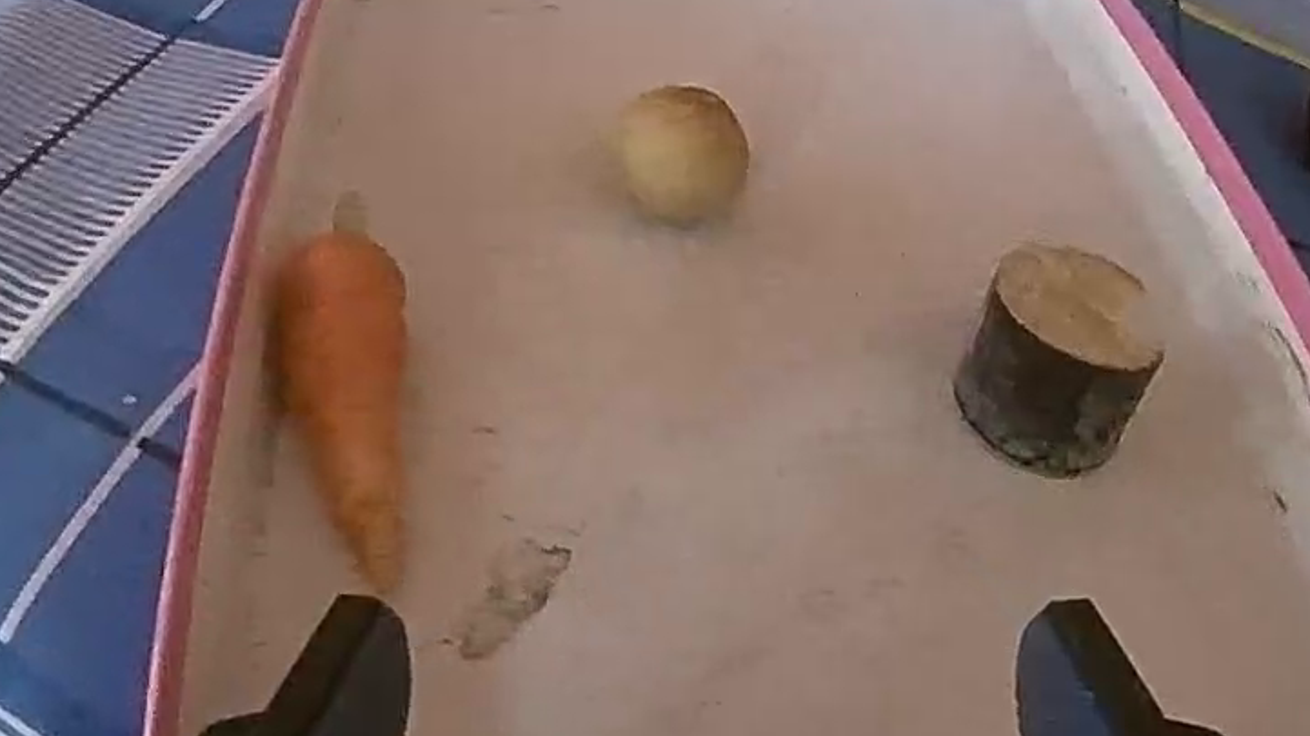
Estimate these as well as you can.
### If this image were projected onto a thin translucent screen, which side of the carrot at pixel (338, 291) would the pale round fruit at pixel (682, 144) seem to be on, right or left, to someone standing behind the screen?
Left.

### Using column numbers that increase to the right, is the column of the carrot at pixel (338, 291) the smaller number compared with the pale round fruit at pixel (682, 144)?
Yes.

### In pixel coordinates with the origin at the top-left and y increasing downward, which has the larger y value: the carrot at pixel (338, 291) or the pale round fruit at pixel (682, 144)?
The carrot.

